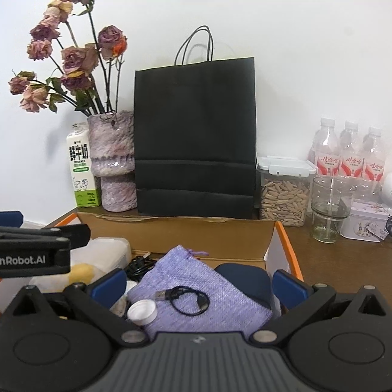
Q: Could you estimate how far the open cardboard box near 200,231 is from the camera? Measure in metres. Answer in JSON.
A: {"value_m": 0.321}
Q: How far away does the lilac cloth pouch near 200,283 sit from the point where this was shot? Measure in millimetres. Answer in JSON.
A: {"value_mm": 218}
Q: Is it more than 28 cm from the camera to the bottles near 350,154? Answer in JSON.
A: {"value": true}
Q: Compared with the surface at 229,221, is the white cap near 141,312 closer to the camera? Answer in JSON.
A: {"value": true}
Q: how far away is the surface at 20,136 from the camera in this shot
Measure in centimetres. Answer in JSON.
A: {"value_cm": 72.5}
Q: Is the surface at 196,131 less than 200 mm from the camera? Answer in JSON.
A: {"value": false}
